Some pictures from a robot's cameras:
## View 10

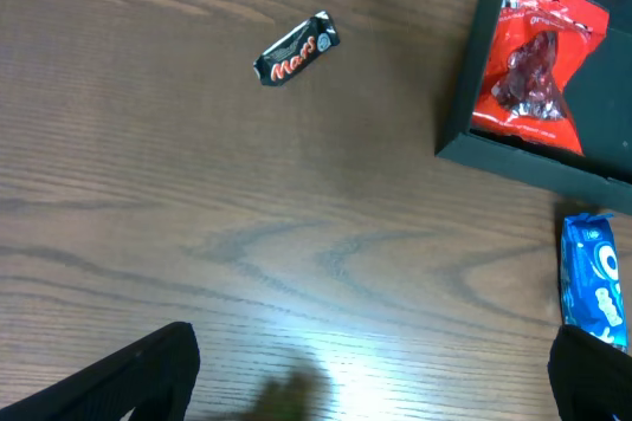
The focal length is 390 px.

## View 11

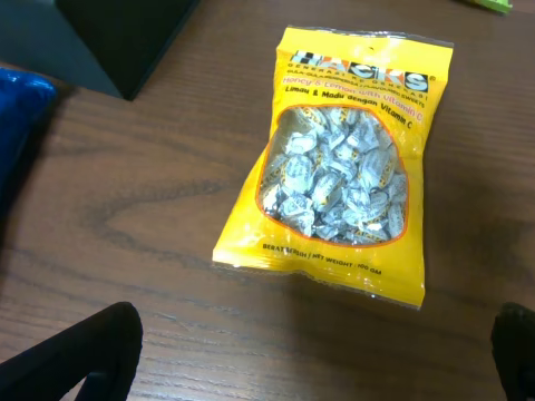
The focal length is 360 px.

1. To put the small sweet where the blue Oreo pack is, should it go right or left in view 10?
right
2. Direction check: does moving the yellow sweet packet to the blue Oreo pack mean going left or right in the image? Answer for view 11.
left
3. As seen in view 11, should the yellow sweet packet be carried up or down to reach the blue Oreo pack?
up
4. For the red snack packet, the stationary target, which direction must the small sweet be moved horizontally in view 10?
right
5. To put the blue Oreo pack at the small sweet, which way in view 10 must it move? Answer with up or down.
up
